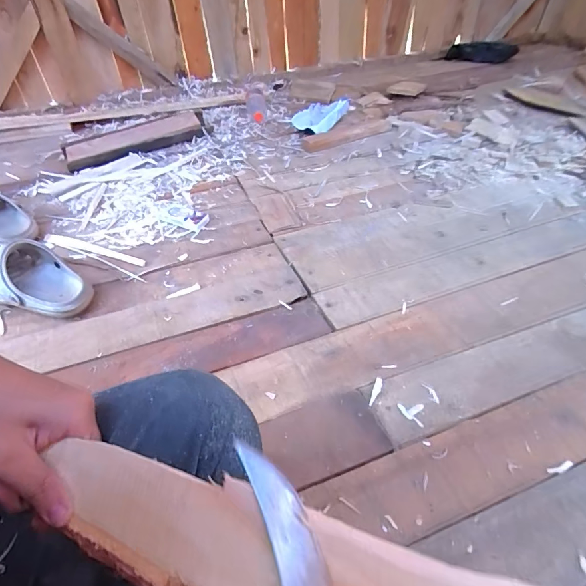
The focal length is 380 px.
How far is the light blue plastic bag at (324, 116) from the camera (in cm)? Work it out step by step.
Edge pixels: (291, 120), (347, 111)
Actual size ≈ 17.9 cm
Apparent size = √((347 − 291)² + (120 − 111)²) = 57 px
Distance = focal length × actual size / apparent size = 380 × 17.9 / 57 = 119.3 cm
